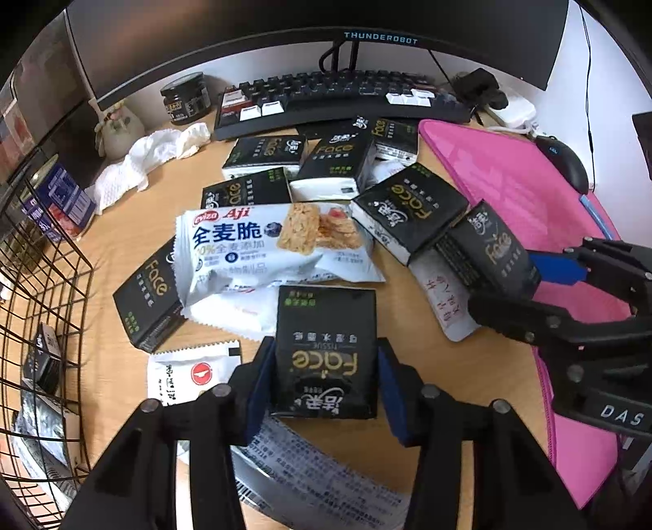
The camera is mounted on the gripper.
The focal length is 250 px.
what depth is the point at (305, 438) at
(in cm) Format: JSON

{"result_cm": 10.5}

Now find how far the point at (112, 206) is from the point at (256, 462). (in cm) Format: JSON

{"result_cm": 27.4}

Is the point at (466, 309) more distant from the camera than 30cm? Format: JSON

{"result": false}

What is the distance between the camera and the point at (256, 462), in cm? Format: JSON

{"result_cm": 7.7}

